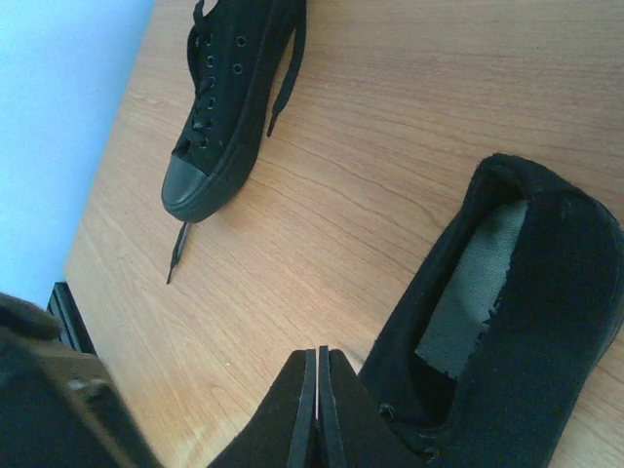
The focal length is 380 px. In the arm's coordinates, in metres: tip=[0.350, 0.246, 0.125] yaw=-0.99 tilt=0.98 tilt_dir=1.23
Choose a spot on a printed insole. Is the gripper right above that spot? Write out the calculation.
Printed insole: at (458, 322)
Going straight down, the gripper lands at: (462, 358)
Error right in the picture ≈ 0.000 m
Error up in the picture ≈ 0.014 m
Picture right, in the arm's axes = (cos(yaw), sin(yaw)) = (cos(-0.99), sin(-0.99)) = (0.549, -0.836)
Picture up, in the arm's axes = (-sin(yaw), cos(yaw)) = (0.836, 0.549)
Move = error right * picture right + error up * picture up = 0.000 * (0.549, -0.836) + 0.014 * (0.836, 0.549) = (0.012, 0.008) m
Target = tip + move = (0.350, 0.246) + (0.012, 0.008) = (0.362, 0.254) m
Length of the move = sqrt(0.012^2 + 0.008^2) = 0.014 m
Lined up (within 0.02 m)? 0.014 < 0.02, so yes
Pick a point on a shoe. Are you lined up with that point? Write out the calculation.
Shoe: at (486, 351)
Going straight down, the gripper lands at: (462, 358)
Error right in the picture ≈ 0.020 m
Error up in the picture ≈ 0.003 m
Picture right, in the arm's axes = (cos(yaw), sin(yaw)) = (cos(-0.99), sin(-0.99)) = (0.549, -0.836)
Picture up, in the arm's axes = (-sin(yaw), cos(yaw)) = (0.836, 0.549)
Move = error right * picture right + error up * picture up = 0.020 * (0.549, -0.836) + 0.003 * (0.836, 0.549) = (0.013, -0.015) m
Target = tip + move = (0.350, 0.246) + (0.013, -0.015) = (0.363, 0.231) m
Length of the move = sqrt(0.013^2 + (-0.015)^2) = 0.01985 m
Lined up (within 0.02 m)? 0.01985 < 0.02, so yes
